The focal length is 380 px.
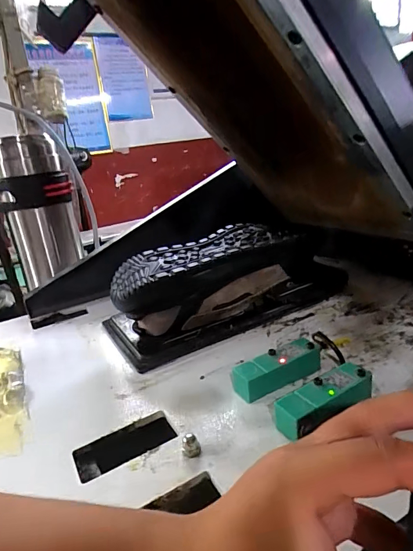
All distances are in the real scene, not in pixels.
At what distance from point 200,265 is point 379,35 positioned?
0.32m

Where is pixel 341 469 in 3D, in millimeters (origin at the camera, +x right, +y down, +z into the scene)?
(52, 74, 147)

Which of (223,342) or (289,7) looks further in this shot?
(223,342)

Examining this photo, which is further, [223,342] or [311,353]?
[223,342]

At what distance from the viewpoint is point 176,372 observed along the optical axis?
1.287 ft

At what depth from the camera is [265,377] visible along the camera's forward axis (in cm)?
33.1

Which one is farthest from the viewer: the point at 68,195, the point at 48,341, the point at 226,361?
the point at 68,195

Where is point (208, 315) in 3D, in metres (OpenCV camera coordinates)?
(0.002, 0.048, 0.457)

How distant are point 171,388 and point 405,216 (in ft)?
1.14

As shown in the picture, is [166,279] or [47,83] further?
[47,83]

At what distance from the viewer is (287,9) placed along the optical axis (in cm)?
31.6

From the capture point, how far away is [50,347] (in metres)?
0.49

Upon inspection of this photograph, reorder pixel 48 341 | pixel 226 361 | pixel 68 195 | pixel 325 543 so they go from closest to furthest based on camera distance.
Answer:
pixel 325 543
pixel 226 361
pixel 48 341
pixel 68 195

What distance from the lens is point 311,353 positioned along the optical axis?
1.168 feet

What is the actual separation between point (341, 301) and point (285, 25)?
12.73 inches

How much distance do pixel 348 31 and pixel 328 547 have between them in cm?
43.3

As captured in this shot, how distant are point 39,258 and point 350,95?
0.54 metres

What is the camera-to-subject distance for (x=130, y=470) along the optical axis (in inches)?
10.95

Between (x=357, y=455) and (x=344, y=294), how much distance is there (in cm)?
40.3

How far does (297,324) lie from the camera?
45.9cm

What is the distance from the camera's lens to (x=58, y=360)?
451mm

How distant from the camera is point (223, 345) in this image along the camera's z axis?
433 mm

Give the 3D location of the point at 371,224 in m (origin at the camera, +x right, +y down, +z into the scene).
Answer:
(0.238, -0.073, 0.551)
